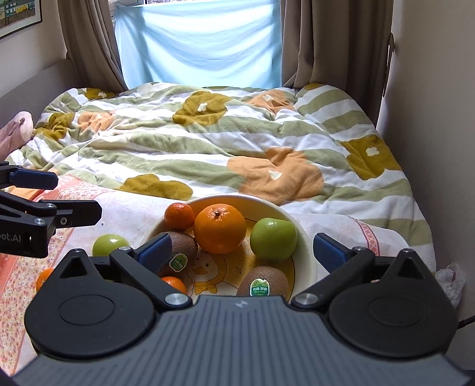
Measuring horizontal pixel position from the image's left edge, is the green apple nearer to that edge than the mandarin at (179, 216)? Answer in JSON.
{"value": "no"}

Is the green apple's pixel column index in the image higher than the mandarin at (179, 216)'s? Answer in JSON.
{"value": "yes"}

